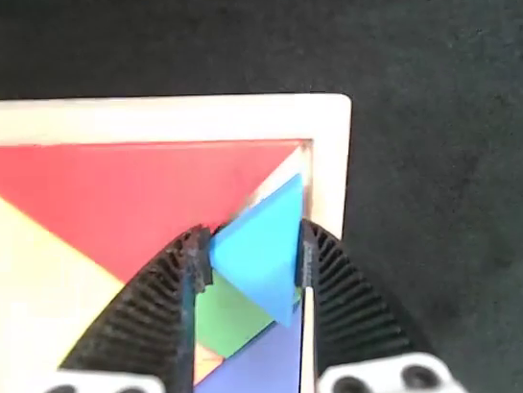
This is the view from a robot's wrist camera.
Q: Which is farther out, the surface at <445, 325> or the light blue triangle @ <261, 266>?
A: surface at <445, 325>
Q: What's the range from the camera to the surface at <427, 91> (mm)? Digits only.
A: 133
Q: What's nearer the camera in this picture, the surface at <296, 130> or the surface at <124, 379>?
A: surface at <124, 379>
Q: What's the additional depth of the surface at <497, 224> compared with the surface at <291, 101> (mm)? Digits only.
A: 25
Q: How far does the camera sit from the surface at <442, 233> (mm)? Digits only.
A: 155
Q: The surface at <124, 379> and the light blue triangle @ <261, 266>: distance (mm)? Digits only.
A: 59
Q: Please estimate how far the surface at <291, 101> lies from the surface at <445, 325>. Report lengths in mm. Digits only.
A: 111
